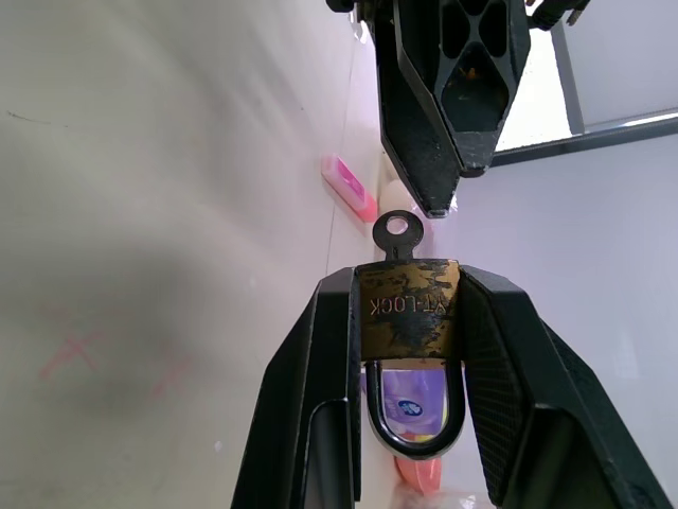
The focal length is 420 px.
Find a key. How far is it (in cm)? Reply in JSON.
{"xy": [399, 237], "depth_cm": 10.4}
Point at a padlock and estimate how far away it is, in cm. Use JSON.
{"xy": [410, 310], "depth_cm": 8.9}
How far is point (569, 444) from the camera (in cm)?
5.7
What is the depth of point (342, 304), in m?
0.081
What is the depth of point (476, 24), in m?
0.087
